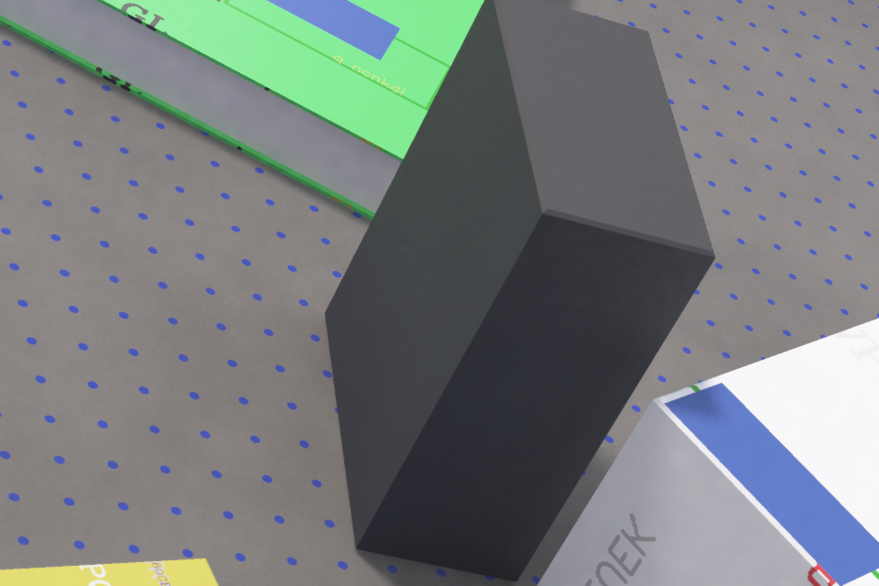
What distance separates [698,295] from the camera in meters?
0.718

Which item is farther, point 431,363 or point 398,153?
point 398,153

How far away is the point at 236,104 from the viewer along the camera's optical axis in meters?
0.679

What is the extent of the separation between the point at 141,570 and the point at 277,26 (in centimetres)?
26.1

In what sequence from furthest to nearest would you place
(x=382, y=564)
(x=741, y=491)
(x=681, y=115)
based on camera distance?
(x=681, y=115) > (x=382, y=564) > (x=741, y=491)

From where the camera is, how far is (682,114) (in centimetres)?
78.3

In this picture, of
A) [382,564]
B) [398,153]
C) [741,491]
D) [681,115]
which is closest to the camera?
[741,491]

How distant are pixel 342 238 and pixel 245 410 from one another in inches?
3.01

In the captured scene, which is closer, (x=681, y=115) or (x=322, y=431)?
(x=322, y=431)

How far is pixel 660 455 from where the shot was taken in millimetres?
558

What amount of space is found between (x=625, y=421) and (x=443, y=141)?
4.04 inches

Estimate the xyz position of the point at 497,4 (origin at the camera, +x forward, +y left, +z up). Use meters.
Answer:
(0.586, -0.012, 0.061)

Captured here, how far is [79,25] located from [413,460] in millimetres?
167

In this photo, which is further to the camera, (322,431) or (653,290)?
(322,431)

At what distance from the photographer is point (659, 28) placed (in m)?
0.815

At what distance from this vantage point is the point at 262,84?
0.672 metres

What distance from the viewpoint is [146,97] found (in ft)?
2.240

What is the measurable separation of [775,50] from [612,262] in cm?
30.4

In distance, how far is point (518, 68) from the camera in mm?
570

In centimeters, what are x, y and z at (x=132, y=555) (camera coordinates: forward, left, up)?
(56.3, 6.3, -5.4)

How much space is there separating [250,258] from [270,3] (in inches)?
3.20

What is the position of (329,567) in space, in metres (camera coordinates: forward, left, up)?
(0.584, 0.023, -0.058)

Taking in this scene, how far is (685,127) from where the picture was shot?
77.9cm
